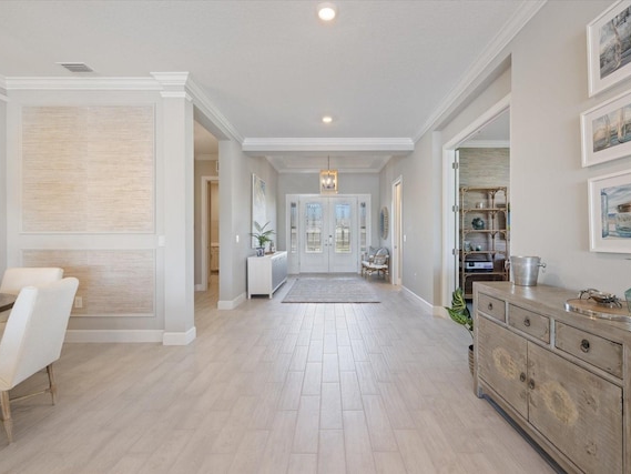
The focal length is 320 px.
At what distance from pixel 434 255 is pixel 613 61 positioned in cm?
325

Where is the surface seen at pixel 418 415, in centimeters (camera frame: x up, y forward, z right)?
(-115, 206, 67)

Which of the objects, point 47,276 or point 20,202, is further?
point 20,202

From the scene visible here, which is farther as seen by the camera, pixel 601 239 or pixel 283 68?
pixel 283 68

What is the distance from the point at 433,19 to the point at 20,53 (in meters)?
3.64

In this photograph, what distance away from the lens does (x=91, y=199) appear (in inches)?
141

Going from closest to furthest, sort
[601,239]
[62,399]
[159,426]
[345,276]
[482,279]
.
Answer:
[601,239] < [159,426] < [62,399] < [482,279] < [345,276]

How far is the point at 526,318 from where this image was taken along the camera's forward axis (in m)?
1.72

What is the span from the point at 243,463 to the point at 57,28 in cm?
345

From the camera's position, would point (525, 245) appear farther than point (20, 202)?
No

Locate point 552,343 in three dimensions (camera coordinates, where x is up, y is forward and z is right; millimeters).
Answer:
(-509, 1512, 1138)

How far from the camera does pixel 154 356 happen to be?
125 inches

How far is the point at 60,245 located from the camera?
3572 mm

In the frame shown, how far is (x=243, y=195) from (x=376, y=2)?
3991mm

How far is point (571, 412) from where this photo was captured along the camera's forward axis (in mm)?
1393

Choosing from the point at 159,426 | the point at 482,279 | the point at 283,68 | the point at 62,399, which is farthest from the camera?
the point at 482,279

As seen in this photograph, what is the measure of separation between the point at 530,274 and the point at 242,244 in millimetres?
4564

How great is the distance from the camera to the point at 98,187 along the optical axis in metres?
3.57

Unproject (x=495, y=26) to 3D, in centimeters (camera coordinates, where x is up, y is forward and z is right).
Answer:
(165, 249, 141)

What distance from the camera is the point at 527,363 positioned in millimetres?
1707

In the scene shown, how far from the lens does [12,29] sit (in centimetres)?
271

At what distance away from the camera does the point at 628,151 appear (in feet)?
4.97

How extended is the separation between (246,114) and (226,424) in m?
3.76
